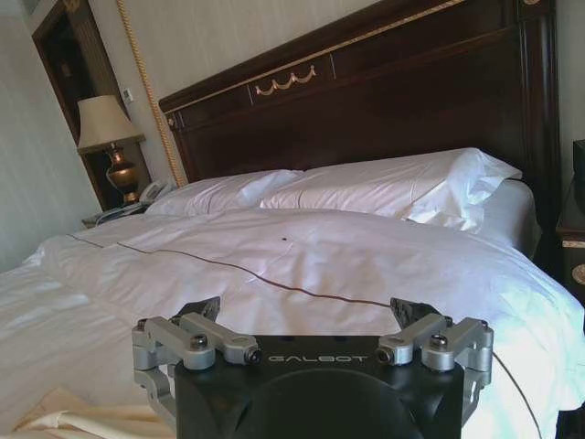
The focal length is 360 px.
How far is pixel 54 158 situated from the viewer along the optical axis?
3298 millimetres

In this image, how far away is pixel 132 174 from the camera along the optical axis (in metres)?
2.481

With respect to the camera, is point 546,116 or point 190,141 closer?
point 546,116

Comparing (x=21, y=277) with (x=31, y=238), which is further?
(x=31, y=238)

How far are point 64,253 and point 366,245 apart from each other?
1.103 meters

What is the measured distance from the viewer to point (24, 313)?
86.5 cm

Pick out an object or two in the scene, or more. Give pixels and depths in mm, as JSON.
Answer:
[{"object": "black headboard", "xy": [384, 101], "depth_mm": 1311}]

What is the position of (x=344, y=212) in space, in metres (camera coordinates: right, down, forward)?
(0.128, -0.023, 0.821)

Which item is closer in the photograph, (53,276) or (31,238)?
(53,276)

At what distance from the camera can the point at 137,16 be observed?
212.9cm

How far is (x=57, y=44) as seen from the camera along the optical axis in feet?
10.419

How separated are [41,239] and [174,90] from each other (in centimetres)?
212.7

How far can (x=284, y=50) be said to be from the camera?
1.500 metres

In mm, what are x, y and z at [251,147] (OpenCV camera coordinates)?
(-188, -388, 1849)

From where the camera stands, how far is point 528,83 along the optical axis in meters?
1.007

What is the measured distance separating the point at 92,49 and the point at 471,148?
2650 millimetres

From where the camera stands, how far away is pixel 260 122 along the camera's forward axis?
1.739 metres

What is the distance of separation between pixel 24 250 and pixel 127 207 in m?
1.555
